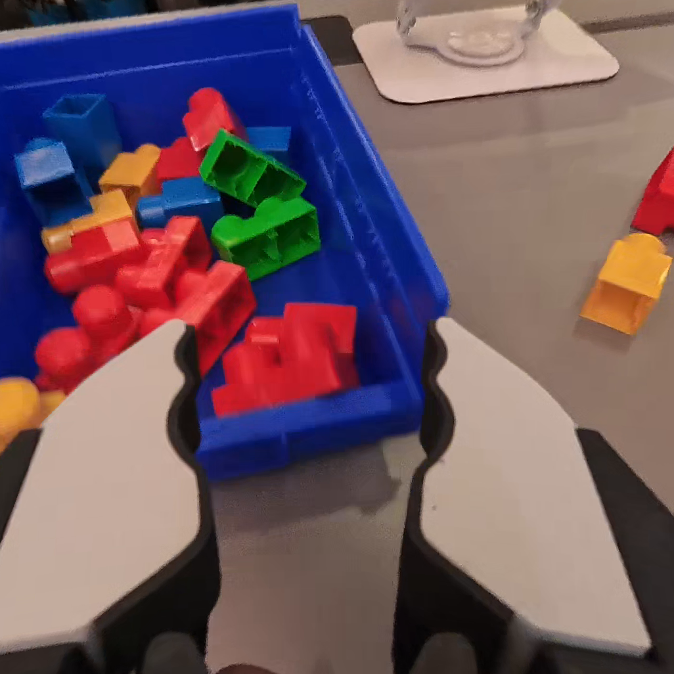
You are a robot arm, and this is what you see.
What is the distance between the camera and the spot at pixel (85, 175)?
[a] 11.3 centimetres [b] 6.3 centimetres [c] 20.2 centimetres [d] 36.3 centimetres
[d] 36.3 centimetres

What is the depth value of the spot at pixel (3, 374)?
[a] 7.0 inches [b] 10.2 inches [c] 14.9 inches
[b] 10.2 inches

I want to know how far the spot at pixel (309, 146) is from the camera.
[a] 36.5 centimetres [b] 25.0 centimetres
[a] 36.5 centimetres

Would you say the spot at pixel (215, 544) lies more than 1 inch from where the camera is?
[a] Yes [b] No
[a] Yes

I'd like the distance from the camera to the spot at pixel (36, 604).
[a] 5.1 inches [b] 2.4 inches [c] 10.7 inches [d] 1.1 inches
[b] 2.4 inches

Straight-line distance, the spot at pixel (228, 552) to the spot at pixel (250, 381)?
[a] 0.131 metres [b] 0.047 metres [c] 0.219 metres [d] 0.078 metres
[d] 0.078 metres

